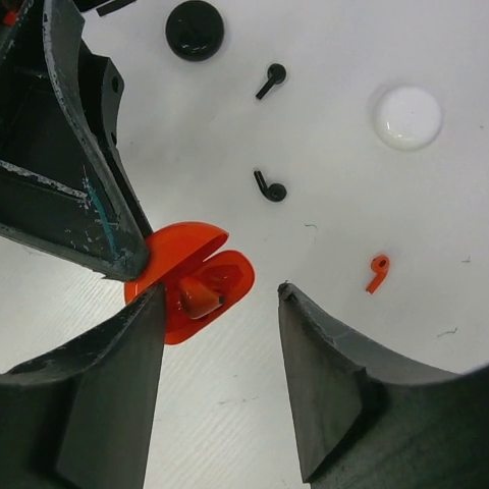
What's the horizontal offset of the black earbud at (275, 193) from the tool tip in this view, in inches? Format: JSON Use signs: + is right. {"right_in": 1.6}
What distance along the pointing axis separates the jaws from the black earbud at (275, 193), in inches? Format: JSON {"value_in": 6.1}
